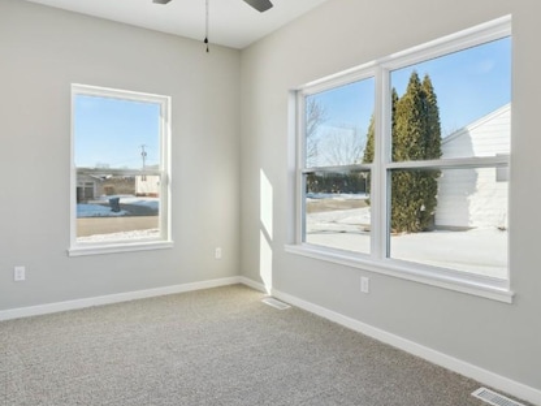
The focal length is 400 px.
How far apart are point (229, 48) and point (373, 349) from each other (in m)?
3.57

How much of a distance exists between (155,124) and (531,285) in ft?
11.8

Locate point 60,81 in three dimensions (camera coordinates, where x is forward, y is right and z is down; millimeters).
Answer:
(3597, -1975, -1143)

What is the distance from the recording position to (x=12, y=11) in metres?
3.33

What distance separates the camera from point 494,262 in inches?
102

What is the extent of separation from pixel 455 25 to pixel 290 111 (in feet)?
5.86

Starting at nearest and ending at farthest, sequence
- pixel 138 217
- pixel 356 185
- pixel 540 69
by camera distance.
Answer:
pixel 540 69 → pixel 356 185 → pixel 138 217

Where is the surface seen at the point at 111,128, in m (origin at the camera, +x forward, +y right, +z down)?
(4.02, -1.66, -0.78)

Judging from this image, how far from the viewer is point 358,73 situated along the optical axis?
343 cm

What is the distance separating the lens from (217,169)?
4658 millimetres

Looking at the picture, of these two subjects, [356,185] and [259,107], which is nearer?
[356,185]

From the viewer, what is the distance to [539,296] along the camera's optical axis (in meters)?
2.27

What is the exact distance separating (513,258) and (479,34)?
55.6 inches

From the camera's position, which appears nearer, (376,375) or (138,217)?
(376,375)

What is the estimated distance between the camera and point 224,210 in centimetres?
474

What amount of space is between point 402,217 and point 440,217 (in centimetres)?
32

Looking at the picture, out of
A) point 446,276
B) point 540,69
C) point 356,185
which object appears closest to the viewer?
point 540,69

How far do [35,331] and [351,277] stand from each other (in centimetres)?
262

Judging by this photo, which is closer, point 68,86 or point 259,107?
point 68,86

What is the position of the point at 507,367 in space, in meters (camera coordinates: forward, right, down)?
(2.42, 1.35, 0.94)

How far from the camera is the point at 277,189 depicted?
423 centimetres

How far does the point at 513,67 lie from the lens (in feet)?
7.64

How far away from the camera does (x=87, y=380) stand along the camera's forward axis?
8.00 ft
